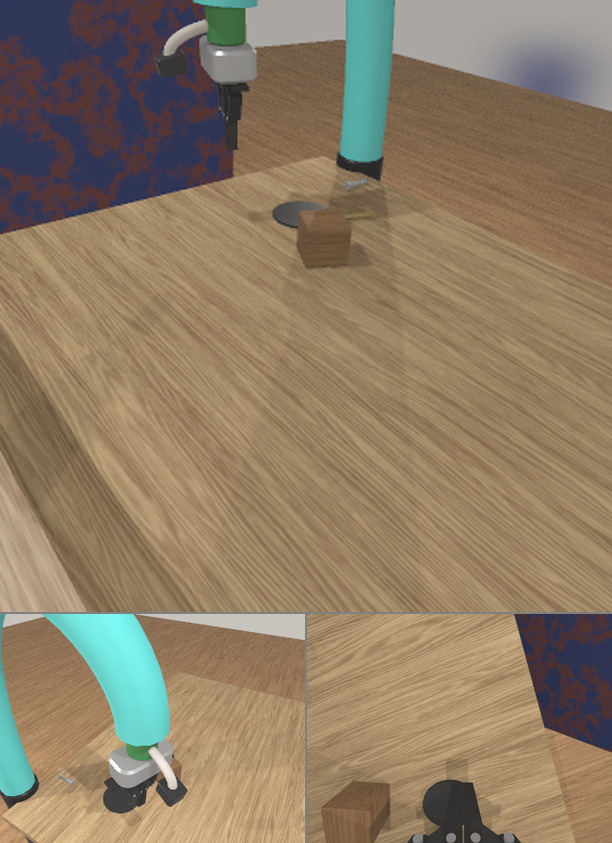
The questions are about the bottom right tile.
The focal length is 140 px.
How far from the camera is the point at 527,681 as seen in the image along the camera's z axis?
20.2 cm

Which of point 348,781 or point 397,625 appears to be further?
point 348,781

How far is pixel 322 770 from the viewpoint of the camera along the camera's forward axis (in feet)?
0.746

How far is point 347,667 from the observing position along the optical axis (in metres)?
0.193

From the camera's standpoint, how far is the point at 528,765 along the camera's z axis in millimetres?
232

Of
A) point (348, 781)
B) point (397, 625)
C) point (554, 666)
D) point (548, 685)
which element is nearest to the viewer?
point (397, 625)

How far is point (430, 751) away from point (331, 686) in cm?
16.5

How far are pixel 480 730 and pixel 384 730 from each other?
145mm

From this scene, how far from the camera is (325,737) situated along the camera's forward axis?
8.47 inches

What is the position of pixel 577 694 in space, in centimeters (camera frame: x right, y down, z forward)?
(45.3, -13.3, 55.2)

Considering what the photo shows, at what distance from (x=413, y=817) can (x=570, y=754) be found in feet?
4.053

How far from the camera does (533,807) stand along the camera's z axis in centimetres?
25.1

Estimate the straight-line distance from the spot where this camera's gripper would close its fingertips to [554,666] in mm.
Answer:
713

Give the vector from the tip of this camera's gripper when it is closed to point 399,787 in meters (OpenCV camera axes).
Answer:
(-0.102, 0.049, 0.122)

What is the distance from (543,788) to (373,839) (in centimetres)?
27.0

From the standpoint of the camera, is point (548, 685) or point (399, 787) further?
point (548, 685)

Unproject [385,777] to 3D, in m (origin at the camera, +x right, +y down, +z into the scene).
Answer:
(-0.120, 0.079, 0.232)

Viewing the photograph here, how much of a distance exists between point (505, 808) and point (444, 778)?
12.0 cm

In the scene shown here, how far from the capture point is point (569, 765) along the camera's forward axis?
1100 mm

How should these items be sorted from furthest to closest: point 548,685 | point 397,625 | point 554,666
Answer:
point 548,685 > point 554,666 > point 397,625

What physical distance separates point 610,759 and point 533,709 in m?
1.391

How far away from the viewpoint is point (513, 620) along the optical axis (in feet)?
0.605

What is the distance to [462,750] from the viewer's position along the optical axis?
224 millimetres

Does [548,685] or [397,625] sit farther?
[548,685]

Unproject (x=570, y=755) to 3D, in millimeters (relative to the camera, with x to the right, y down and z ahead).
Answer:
(841, 203, 1082)

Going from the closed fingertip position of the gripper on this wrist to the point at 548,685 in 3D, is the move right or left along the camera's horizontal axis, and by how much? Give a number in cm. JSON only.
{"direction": "right", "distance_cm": 43.1}

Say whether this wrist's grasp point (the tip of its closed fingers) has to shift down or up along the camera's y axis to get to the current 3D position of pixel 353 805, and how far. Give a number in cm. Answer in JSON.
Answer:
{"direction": "down", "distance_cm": 5.0}
